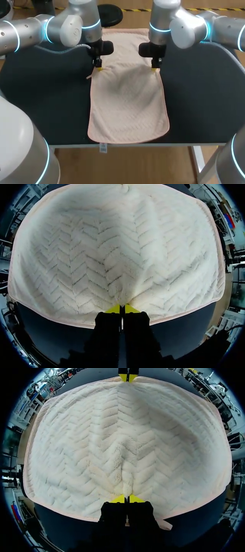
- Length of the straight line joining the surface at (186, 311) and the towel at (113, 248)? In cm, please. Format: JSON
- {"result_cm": 16.3}
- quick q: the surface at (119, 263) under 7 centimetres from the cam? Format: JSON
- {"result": false}
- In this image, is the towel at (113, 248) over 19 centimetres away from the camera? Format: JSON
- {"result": false}
